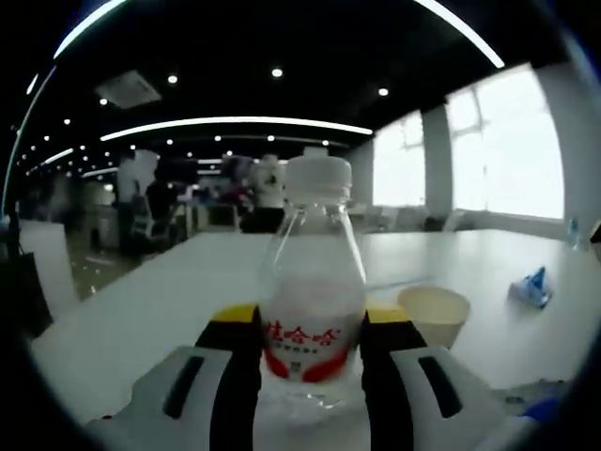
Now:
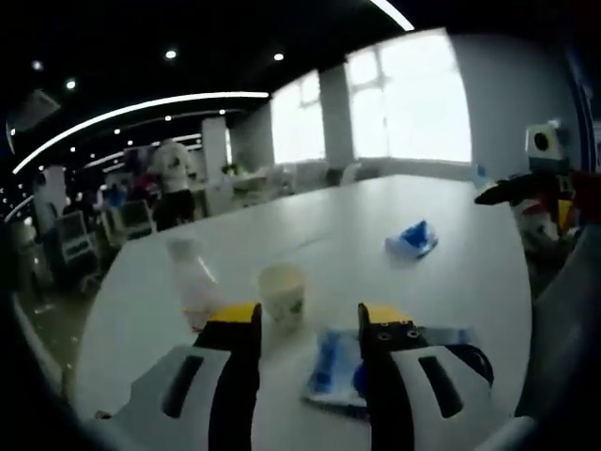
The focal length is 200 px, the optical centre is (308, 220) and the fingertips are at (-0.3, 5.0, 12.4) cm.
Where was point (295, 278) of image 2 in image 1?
[454, 309]
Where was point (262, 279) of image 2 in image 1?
[404, 299]
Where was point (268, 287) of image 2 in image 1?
[411, 311]
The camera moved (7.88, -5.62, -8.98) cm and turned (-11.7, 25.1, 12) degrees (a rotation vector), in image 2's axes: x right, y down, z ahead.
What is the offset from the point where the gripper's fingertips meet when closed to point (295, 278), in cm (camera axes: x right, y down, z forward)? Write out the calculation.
Match in image 1: (454, 309)
Lens distortion: too large to triangulate
Depth ≈ 26.1 cm
Right of the camera ≈ -1.8 cm
Down from the camera ≈ 7.8 cm
From the fingertips = (right, down, depth) - fingertips = (-1.8, 7.8, 26.1) - (-0.3, 5.0, 12.4) = (-1.5, 2.8, 13.7) cm
Between the fingers? no
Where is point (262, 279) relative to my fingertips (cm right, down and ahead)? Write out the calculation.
Match in image 1: (404, 299)
Lens distortion: too large to triangulate
Depth ≈ 26.2 cm
Right of the camera ≈ -6.4 cm
Down from the camera ≈ 8.1 cm
From the fingertips = (right, down, depth) - fingertips = (-6.4, 8.1, 26.2) - (-0.3, 5.0, 12.4) = (-6.1, 3.1, 13.8) cm
Between the fingers? no
